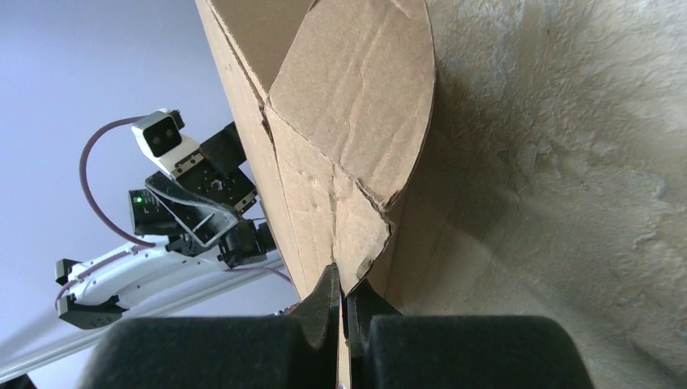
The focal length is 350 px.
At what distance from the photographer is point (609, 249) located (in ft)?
0.291

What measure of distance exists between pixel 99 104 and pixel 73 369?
724mm

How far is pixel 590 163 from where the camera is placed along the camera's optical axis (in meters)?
0.085

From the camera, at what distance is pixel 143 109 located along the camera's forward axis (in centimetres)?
80.0

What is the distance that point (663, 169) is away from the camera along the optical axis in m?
0.071

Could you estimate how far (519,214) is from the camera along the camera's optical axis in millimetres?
114

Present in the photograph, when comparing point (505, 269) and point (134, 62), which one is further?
point (134, 62)

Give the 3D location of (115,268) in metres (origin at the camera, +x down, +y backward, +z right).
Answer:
(0.112, -0.553, -0.373)

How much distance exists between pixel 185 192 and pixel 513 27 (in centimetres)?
37.7

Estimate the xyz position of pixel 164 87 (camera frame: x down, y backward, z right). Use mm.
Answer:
(-255, -801, -425)

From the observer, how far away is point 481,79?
0.356 feet

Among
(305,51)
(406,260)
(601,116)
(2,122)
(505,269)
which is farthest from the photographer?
(2,122)

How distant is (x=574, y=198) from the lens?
0.093 metres

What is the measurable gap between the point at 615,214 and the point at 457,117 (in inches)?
2.32

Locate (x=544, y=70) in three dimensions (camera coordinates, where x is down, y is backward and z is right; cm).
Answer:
(-3.2, -8.7, 4.9)

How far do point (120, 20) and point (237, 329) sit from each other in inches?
36.33

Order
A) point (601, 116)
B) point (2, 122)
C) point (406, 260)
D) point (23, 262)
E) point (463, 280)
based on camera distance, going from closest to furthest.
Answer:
1. point (601, 116)
2. point (463, 280)
3. point (406, 260)
4. point (2, 122)
5. point (23, 262)

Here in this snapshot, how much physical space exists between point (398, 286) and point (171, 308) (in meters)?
0.981

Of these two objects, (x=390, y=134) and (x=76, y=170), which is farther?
(x=76, y=170)

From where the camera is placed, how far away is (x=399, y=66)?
9.4 centimetres

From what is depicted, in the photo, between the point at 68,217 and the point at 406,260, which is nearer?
the point at 406,260

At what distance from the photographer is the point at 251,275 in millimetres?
1081

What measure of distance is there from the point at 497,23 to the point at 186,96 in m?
0.865
